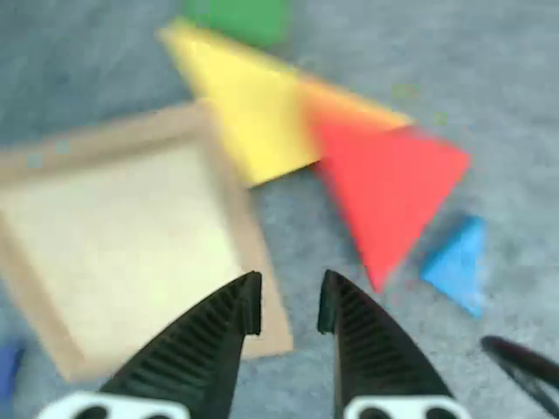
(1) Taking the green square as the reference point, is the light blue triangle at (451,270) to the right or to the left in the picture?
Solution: right
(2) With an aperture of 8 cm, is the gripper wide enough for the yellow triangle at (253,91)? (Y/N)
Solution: Y
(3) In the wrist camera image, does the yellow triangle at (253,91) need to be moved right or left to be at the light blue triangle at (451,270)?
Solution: right
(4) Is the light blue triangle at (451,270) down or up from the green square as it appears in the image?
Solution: down
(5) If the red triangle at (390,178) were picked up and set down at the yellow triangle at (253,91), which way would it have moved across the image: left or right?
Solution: left
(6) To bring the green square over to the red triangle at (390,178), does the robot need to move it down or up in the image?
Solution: down
